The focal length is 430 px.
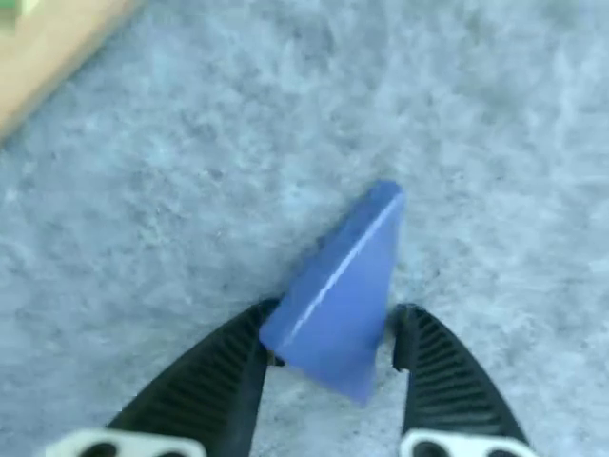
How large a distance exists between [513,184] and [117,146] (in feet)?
0.337

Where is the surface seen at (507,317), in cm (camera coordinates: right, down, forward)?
(5.8, 2.7, 13.2)

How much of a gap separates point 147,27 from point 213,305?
0.245 feet

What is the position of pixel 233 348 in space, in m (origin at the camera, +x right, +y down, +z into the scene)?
(-0.019, 0.028, 0.101)

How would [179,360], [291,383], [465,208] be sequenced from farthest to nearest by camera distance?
[291,383] → [465,208] → [179,360]

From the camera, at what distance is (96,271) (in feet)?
0.397

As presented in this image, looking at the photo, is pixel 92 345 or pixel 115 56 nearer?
pixel 115 56

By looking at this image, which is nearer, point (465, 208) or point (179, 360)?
point (179, 360)

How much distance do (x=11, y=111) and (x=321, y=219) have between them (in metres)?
0.075

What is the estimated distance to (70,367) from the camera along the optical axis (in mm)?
135

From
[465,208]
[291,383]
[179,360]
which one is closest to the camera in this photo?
[179,360]

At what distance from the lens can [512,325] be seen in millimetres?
133

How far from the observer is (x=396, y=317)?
0.132 meters

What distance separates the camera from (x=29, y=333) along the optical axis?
0.129 m

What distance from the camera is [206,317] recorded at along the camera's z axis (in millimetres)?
128

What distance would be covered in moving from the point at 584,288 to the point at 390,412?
0.071 m

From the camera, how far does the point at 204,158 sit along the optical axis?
11.0 centimetres

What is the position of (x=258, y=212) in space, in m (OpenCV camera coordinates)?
(-0.016, -0.004, 0.117)

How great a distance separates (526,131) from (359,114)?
0.141ft

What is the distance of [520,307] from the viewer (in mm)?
130

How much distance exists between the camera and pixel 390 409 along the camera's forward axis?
0.142 meters

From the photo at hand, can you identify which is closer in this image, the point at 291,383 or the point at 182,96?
the point at 182,96

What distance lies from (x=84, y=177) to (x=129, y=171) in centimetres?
1.2
